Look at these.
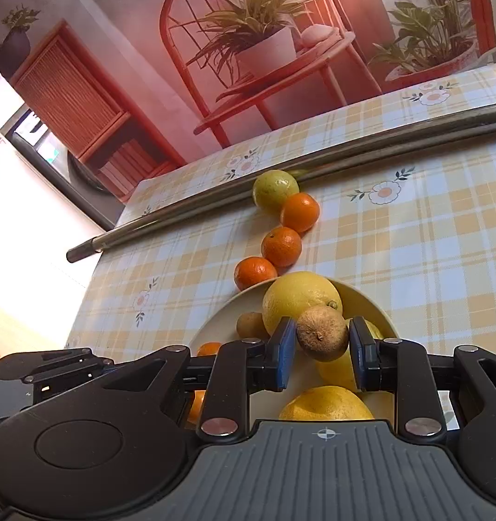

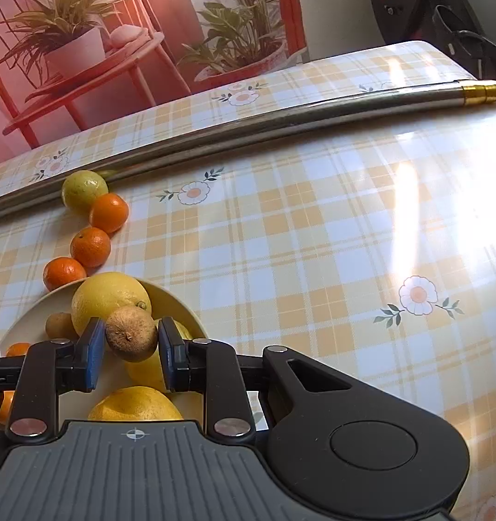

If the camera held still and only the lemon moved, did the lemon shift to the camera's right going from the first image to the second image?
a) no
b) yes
a) no

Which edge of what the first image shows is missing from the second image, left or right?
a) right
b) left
b) left

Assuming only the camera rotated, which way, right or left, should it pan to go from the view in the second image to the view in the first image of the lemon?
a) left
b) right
a) left

